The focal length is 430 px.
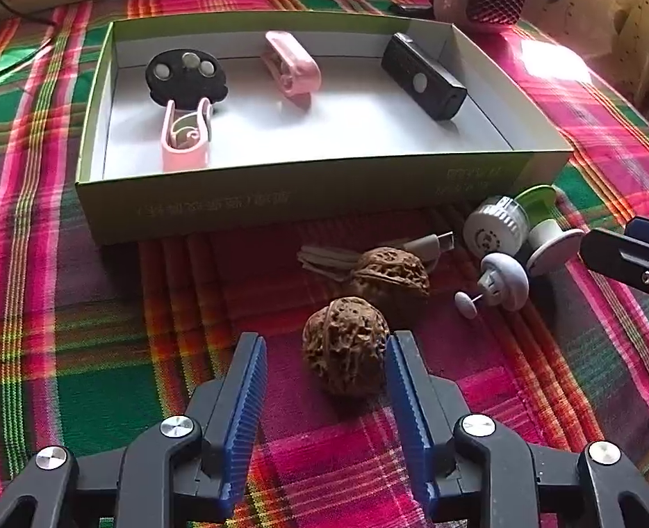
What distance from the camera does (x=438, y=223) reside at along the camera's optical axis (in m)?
0.198

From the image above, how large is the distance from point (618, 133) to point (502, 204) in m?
0.251

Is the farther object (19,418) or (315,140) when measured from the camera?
(315,140)

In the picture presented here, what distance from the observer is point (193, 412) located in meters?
0.086

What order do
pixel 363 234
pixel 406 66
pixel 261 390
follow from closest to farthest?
pixel 261 390, pixel 363 234, pixel 406 66

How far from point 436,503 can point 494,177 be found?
169 mm

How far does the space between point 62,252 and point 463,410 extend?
15.8 cm

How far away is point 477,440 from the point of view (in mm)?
74

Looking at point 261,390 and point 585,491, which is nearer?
point 585,491

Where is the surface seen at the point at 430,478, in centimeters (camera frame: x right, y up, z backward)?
(1.9, -4.0, -7.1)

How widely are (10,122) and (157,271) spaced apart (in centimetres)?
15.2

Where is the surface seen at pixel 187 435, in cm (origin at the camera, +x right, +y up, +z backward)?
(-2.7, -3.4, -7.6)

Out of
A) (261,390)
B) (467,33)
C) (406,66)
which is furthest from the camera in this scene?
(467,33)

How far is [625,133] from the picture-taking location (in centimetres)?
31.5

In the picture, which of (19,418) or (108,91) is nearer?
(19,418)

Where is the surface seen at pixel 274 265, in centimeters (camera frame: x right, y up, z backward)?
(-2.0, -0.1, -16.9)

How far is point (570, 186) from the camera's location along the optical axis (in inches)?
9.44

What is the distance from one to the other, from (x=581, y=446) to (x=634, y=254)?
0.081 metres

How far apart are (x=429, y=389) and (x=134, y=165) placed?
165 millimetres

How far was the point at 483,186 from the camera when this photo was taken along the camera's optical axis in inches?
7.94

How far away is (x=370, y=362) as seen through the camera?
0.424 ft

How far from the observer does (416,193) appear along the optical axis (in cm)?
19.0

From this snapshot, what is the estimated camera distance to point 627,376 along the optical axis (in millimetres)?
163
